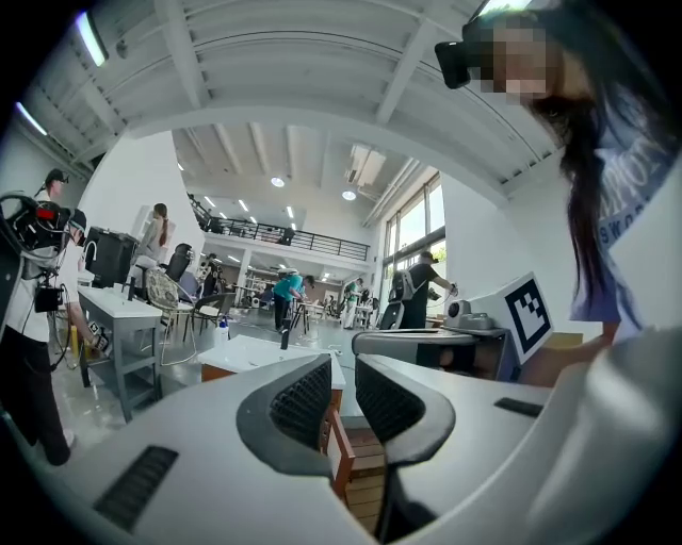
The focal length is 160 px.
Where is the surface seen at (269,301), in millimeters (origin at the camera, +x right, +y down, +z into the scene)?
(-2949, 1029, 6020)

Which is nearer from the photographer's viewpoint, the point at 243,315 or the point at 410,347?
the point at 410,347

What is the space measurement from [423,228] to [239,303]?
6528mm

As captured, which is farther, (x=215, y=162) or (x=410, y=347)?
(x=215, y=162)

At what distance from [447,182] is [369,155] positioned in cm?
252.8

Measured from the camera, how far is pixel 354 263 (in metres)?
6.775

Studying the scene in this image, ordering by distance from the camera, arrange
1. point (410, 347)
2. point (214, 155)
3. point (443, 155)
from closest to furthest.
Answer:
point (410, 347), point (443, 155), point (214, 155)

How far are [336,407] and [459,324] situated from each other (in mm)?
627

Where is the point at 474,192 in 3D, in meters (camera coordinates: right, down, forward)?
(2.165, -1.390, 2.070)

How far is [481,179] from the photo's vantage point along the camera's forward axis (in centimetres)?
137.2

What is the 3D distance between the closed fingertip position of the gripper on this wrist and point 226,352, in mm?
793

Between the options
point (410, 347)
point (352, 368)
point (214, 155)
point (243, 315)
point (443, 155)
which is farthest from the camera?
point (214, 155)

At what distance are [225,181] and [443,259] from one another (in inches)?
368.76

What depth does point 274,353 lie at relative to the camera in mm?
788

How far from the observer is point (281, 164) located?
575.1 centimetres

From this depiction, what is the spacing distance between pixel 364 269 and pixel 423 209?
3.451 meters

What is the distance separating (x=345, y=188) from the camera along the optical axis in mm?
6581

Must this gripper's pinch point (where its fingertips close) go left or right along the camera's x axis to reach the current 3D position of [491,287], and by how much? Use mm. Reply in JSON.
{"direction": "right", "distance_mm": 1972}

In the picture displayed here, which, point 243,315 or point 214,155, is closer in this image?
point 243,315

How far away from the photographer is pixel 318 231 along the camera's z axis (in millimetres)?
6908

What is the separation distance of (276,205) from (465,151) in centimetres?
719.2

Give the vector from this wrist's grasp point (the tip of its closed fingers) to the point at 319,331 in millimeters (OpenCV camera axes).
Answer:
(-603, 1299, 3661)

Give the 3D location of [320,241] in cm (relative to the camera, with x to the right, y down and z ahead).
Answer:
(-101.6, -150.2, 684.7)

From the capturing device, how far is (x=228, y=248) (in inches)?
243.13

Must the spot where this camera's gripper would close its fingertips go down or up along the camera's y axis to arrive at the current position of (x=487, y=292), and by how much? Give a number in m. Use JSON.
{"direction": "down", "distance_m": 0.171}

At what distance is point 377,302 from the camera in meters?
5.556

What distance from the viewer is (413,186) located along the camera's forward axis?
4.196 m
